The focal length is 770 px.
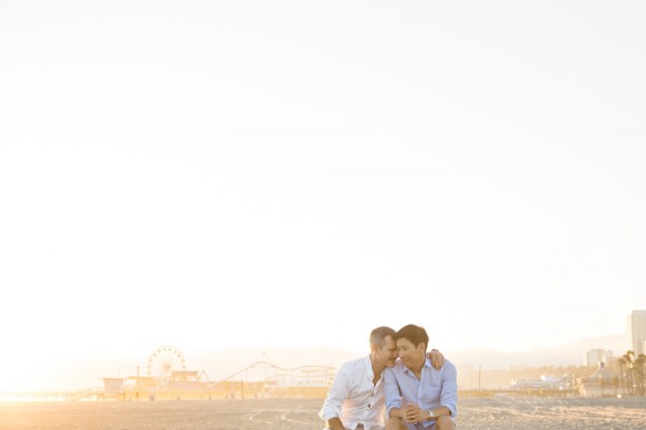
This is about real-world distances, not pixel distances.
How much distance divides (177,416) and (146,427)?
36.4 ft

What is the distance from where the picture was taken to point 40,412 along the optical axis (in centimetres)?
4803

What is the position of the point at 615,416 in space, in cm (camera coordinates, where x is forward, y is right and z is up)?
(3361, 1306, -904)

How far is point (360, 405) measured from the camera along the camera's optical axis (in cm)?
547

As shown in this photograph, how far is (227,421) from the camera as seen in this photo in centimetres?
3411

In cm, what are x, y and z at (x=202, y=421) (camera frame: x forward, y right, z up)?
(3381, -509, -893)

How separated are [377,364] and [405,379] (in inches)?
8.8

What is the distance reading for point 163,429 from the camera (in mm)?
27199

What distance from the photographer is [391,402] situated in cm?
511

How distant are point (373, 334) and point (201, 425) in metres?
27.2

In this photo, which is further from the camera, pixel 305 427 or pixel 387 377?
pixel 305 427

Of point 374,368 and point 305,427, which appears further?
point 305,427

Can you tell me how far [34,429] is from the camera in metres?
28.4

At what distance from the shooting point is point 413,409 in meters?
4.94

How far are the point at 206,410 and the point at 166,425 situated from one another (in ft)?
62.0

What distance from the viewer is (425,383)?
208 inches

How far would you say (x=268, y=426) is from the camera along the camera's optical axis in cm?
2855

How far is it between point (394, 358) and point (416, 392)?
277 mm

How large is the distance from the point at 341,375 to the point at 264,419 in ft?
99.3

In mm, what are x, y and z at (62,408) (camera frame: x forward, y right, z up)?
(59632, -19316, -14533)
